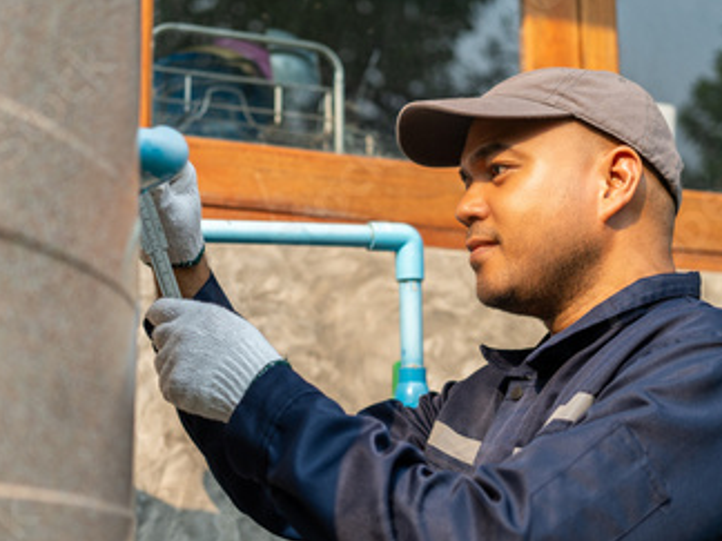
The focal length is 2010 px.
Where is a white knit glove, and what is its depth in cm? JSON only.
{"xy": [206, 357], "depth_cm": 168.6}
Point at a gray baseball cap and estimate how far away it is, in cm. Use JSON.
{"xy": [544, 103], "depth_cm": 190.0}
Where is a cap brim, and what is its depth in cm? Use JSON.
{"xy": [455, 121], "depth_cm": 203.8}
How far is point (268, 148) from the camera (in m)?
2.827
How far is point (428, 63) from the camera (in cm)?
305.4
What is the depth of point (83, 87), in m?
1.375
